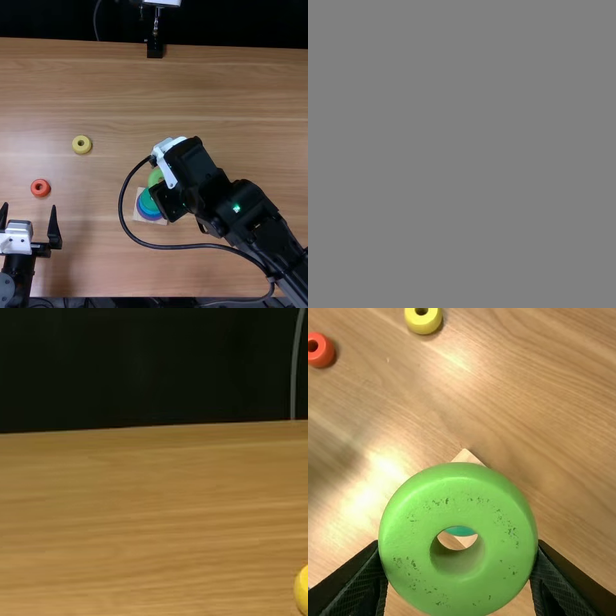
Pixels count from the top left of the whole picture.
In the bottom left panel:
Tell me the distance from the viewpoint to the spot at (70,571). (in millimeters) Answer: about 376 millimetres
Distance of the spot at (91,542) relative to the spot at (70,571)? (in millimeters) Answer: about 38 millimetres
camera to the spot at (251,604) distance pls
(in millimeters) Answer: about 323 millimetres
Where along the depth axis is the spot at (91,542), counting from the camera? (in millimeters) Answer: about 408 millimetres
